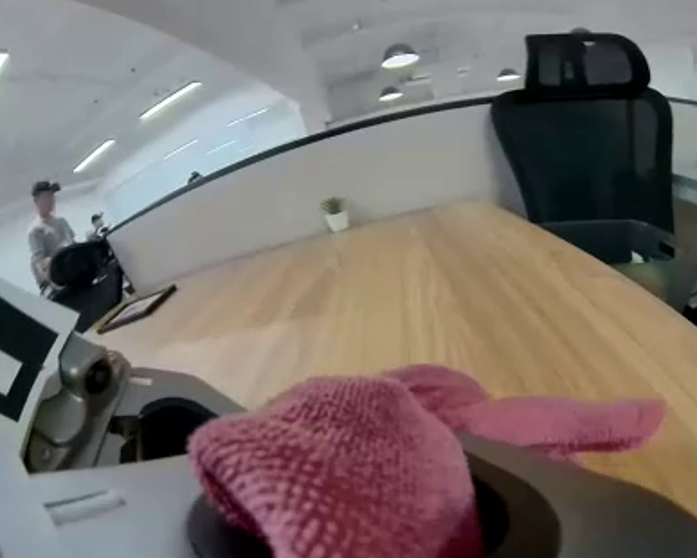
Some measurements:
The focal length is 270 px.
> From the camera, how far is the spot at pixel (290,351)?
293 mm.
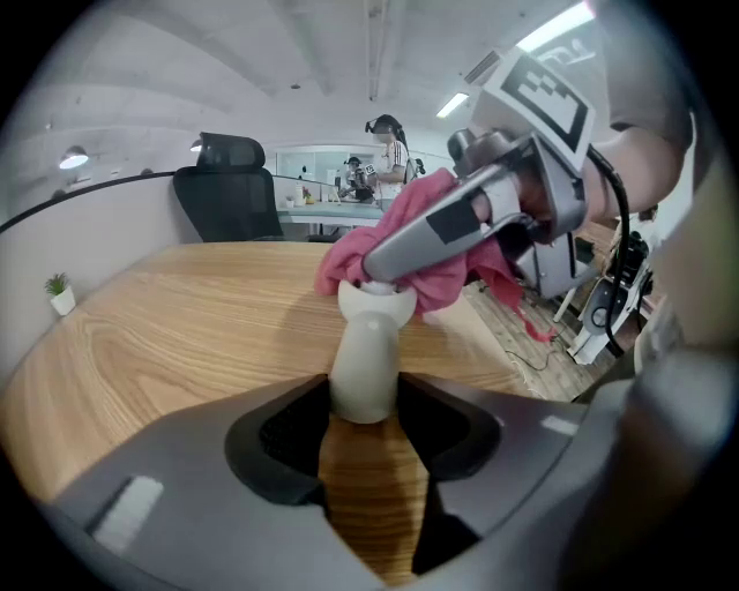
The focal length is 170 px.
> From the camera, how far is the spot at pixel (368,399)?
88 mm.
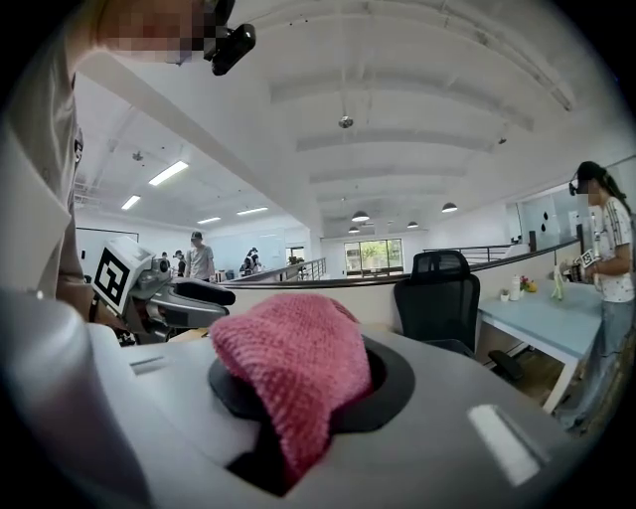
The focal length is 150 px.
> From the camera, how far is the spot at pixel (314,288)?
884 mm.
